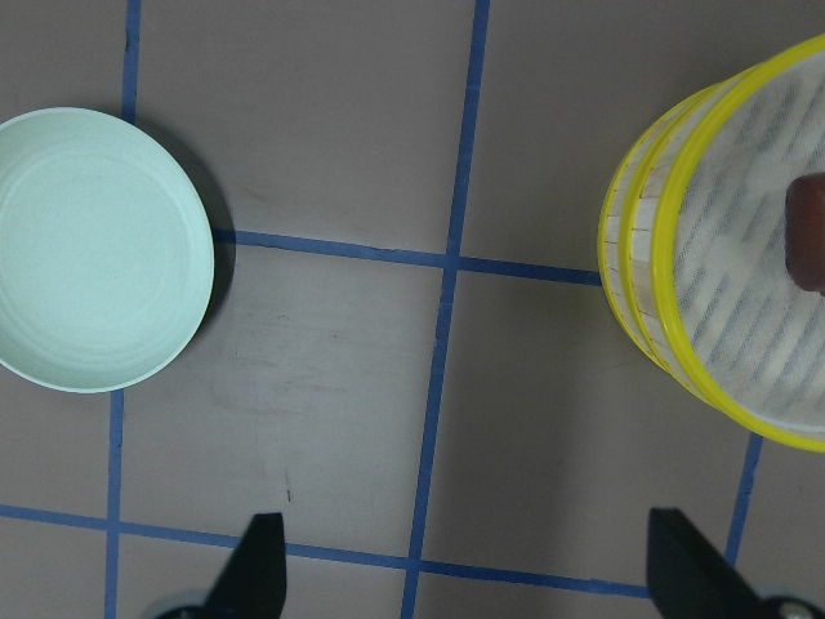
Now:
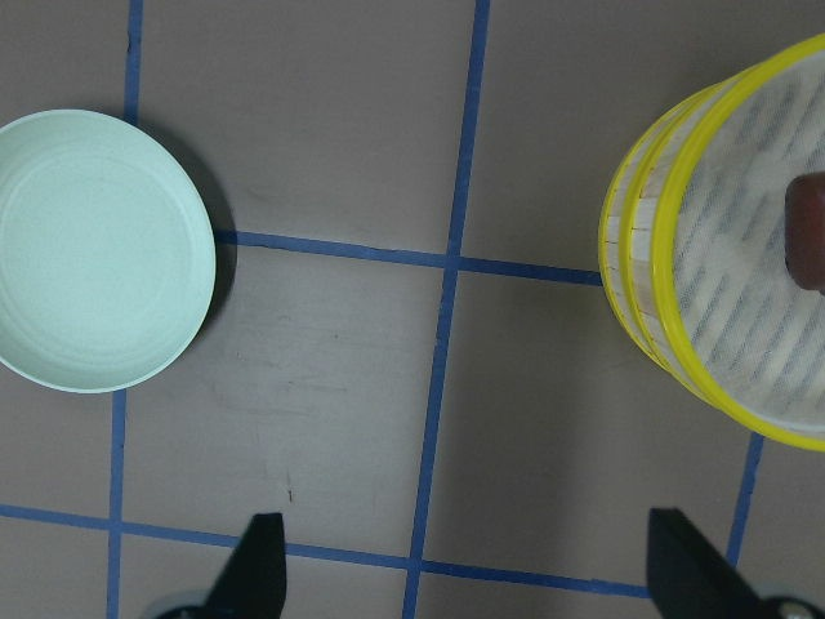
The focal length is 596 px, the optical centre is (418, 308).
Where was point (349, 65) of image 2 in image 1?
[349, 64]
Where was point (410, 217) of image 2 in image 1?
[409, 216]
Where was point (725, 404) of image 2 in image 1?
[724, 405]
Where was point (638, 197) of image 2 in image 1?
[638, 198]
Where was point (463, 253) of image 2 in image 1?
[462, 253]
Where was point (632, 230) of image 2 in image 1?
[632, 230]
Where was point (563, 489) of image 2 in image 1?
[563, 489]
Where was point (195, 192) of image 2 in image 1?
[193, 192]
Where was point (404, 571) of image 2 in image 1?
[402, 571]
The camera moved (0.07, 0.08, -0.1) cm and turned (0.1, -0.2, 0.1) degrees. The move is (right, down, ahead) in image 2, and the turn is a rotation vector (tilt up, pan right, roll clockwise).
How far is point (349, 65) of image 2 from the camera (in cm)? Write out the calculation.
Match in image 1: (349, 64)
Lens distortion: small
Without the rotation = (349, 64) rotated by (-0.1, 0.2, -0.1) degrees = (351, 65)
Parallax in x = 351 - 349 = 2 px, too small to triangulate
Depth ≈ 41.9 cm
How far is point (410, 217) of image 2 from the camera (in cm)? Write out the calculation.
Match in image 1: (409, 216)
Lens distortion: small
Without the rotation = (409, 216) rotated by (-0.1, 0.2, -0.1) degrees = (411, 217)
Parallax in x = 411 - 410 = 1 px, too small to triangulate
Depth ≈ 43.2 cm
